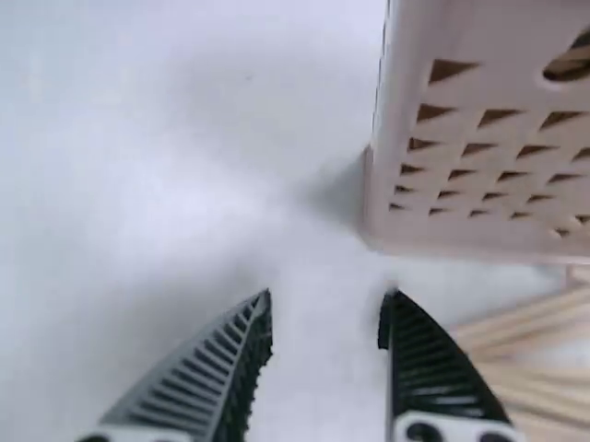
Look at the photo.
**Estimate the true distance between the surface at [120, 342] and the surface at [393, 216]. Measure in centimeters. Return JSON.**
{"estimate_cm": 14.2}

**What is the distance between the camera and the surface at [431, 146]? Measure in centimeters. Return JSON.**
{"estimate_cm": 11.9}

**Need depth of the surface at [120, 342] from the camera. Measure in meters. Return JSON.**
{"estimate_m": 0.203}

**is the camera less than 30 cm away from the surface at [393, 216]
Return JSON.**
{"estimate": true}

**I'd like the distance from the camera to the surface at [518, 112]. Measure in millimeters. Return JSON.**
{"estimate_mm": 101}

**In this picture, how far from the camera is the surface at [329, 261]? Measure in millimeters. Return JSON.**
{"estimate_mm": 204}

